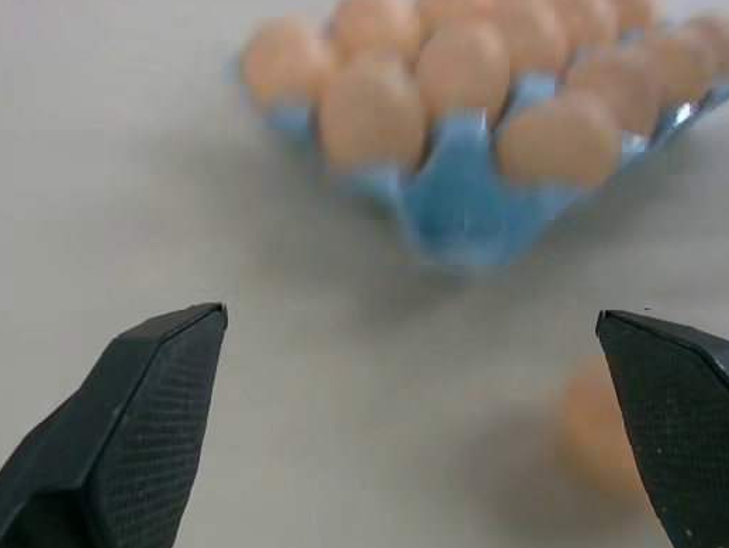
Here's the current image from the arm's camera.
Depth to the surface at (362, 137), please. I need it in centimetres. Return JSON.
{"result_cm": 19.8}
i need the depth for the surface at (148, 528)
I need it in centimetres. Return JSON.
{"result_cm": 6.7}
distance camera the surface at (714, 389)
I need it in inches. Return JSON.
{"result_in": 2.7}
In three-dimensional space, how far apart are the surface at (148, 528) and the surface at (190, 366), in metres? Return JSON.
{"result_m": 0.024}
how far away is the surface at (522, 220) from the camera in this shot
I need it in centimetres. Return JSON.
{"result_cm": 18.7}
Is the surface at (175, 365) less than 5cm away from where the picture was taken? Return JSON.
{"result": false}
